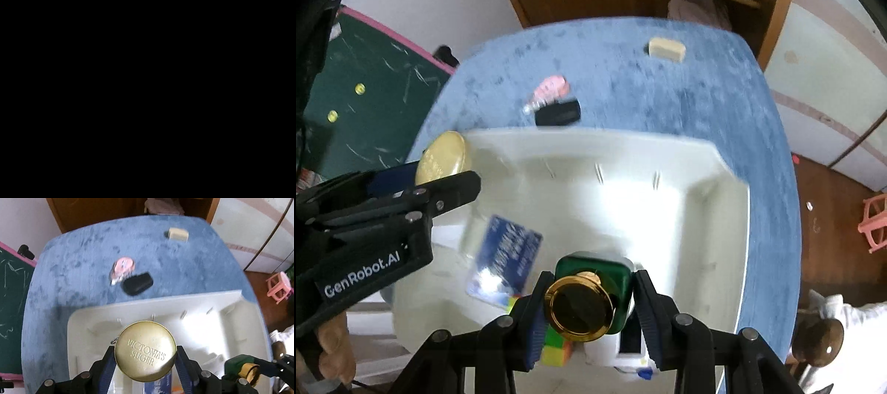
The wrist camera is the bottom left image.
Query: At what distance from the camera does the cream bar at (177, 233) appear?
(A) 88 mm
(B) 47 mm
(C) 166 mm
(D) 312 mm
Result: (D)
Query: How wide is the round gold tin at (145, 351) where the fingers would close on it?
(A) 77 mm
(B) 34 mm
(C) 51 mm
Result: (C)
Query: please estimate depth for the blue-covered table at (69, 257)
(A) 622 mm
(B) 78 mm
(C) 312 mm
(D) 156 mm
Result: (C)
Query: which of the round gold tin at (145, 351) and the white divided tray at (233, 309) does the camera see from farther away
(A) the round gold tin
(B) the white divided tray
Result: (B)
